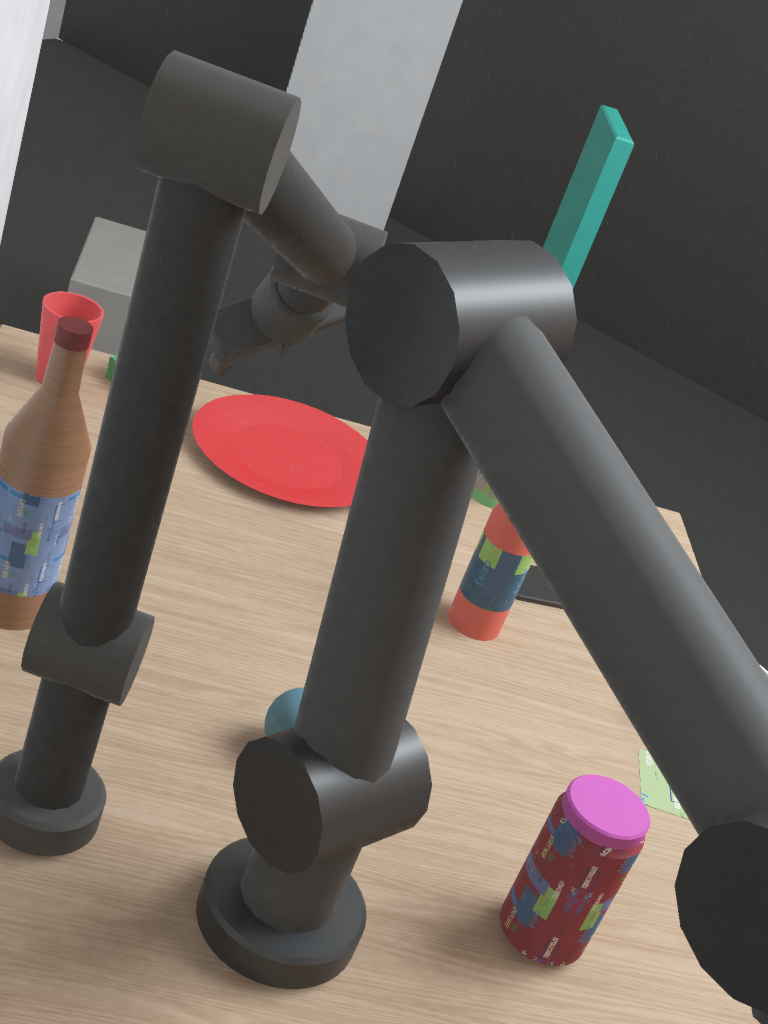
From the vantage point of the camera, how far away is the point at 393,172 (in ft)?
16.19

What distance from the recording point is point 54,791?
3.789 feet

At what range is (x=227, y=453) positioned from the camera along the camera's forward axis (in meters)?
1.75

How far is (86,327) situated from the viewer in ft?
4.14

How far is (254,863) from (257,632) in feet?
1.27

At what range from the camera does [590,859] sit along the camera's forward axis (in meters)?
1.18

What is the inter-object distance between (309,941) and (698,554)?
291.9 cm

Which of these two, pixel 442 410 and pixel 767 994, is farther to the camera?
pixel 442 410

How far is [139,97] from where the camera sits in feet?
17.94

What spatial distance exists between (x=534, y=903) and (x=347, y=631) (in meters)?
0.34

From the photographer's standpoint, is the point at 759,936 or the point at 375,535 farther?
the point at 375,535

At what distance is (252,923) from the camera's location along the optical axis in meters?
1.14

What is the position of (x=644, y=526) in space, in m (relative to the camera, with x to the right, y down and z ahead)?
(0.147, 0.008, 0.846)

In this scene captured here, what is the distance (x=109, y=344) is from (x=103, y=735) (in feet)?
7.29

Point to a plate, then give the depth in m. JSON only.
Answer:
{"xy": [282, 448], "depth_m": 1.808}

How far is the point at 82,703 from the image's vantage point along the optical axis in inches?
43.69

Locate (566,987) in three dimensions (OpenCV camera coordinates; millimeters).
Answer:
(150, 390, 1232)

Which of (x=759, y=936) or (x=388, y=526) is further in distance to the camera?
(x=388, y=526)
